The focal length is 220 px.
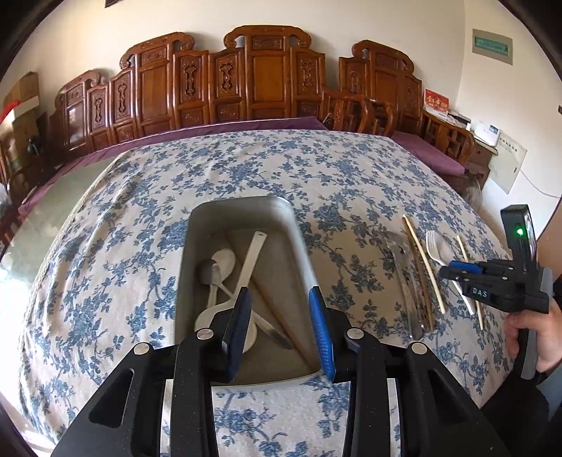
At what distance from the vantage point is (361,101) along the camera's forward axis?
2.306 feet

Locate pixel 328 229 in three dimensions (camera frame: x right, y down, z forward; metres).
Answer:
(0.069, -0.014, 0.309)

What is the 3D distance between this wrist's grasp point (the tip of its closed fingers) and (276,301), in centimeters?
9.9

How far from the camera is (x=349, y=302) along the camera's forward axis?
226mm

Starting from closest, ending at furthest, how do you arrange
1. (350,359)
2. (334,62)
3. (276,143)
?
(350,359) < (276,143) < (334,62)

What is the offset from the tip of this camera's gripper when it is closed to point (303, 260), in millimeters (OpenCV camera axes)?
(23, -13, 90)

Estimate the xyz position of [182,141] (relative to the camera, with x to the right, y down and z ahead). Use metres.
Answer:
(-0.303, -0.302, 0.572)

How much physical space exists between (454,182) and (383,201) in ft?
3.271

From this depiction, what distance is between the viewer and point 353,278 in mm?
250

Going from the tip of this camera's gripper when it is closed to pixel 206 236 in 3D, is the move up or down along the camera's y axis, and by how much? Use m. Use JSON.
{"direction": "up", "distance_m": 0.039}

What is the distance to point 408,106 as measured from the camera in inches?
45.66

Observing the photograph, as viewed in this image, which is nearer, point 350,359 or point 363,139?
point 350,359

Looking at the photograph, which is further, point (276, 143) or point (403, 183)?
point (276, 143)

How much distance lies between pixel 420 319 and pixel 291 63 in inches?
54.52

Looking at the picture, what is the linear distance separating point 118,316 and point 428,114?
1.863 meters

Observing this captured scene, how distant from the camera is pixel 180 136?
95.2cm

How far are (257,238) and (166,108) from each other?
49.90 inches

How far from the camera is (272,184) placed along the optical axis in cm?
38.6

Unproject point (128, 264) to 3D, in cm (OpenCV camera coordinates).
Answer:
(-21.2, 3.5, 24.6)

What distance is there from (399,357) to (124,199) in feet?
1.594

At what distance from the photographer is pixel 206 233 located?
0.899 feet

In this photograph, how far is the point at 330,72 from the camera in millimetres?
1057

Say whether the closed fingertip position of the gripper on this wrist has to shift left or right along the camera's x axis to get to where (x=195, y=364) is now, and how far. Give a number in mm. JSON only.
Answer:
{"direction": "left", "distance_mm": 28}

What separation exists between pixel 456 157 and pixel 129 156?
1.690 metres

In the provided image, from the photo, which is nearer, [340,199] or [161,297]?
[161,297]

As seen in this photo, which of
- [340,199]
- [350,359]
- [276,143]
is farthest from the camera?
[276,143]

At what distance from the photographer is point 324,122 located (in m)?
1.081
